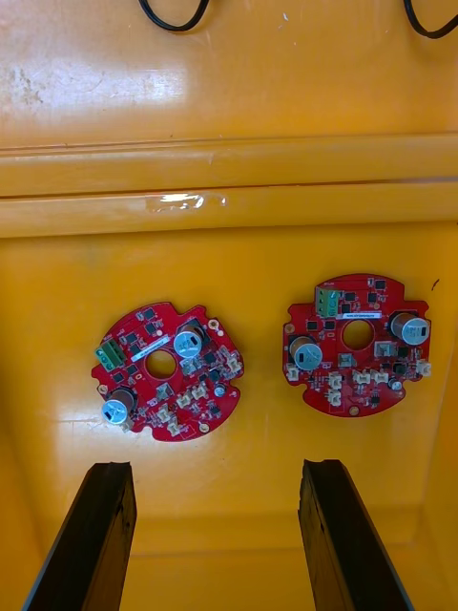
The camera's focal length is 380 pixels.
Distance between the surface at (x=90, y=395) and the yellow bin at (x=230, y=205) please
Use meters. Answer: about 0.170m
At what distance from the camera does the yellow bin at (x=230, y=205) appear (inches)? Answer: about 5.7in
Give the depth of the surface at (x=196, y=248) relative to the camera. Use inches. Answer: about 8.5in
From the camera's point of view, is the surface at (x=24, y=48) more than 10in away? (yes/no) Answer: no
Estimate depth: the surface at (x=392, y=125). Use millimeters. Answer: about 195mm
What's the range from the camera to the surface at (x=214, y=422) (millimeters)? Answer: about 238mm
